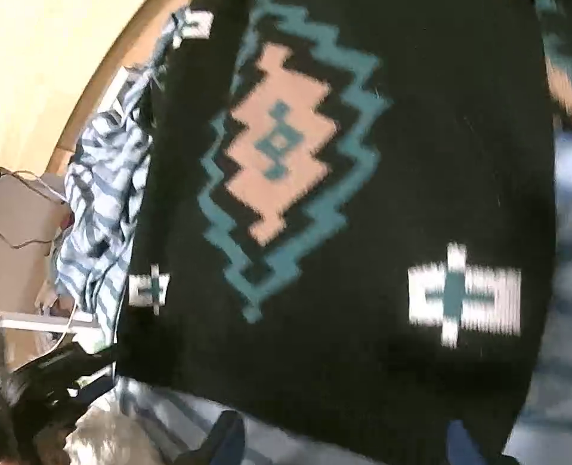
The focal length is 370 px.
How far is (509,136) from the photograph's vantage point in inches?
9.26

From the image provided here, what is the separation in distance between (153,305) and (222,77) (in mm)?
304

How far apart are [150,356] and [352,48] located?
1.404 feet

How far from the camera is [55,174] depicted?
0.790m

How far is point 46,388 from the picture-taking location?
293 millimetres

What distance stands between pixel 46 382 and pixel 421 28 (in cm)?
48.1

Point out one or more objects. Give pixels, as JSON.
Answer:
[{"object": "wooden worktop", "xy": [12, 17]}, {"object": "black patterned sweater", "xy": [352, 160]}]

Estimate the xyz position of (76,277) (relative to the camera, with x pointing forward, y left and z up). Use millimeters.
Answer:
(625, 405, -60)

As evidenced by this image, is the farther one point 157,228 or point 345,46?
point 157,228

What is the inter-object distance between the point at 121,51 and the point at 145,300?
0.537 m

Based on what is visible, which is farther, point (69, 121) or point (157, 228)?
point (69, 121)

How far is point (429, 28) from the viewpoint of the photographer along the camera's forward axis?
274mm

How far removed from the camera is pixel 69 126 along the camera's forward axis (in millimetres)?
721

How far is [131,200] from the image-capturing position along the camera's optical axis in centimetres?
54.2

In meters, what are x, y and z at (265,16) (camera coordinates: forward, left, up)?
(0.393, 0.034, 0.265)

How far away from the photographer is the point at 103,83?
690 millimetres

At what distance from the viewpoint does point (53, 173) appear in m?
0.785
